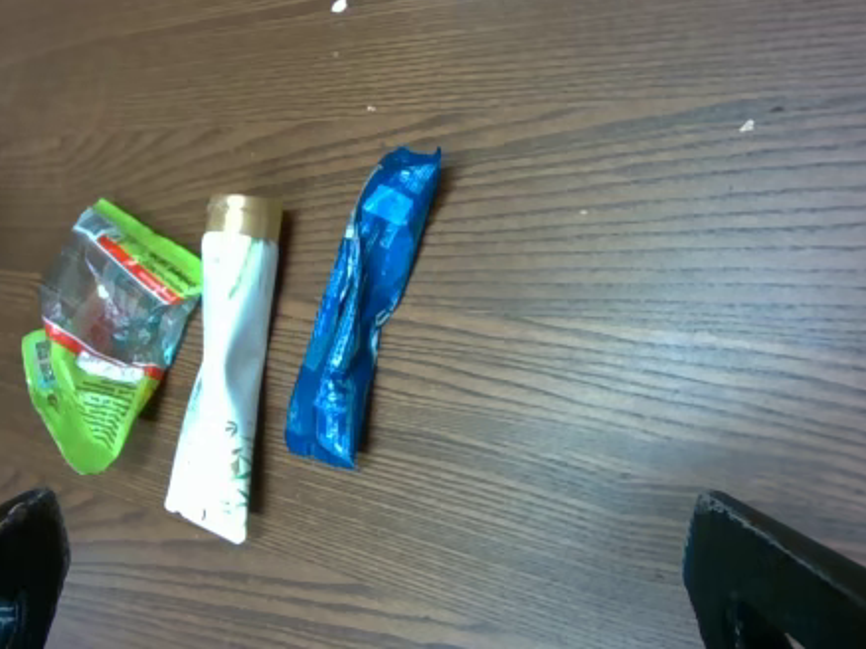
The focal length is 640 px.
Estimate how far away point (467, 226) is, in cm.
37.6
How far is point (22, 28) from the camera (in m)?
0.622
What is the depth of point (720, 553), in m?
0.085
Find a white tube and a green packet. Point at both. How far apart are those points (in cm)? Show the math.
White tube: pixel (208, 491), depth ≈ 39.8 cm
Green packet: pixel (121, 289), depth ≈ 45.4 cm
Offset in the image plane ≈ 14.7 cm
Depth offset = 45.4 - 39.8 = 5.6 cm
Straight-line distance = √(offset in the image plane² + depth offset²) = √(14.7² + 5.6²) = 15.7 cm
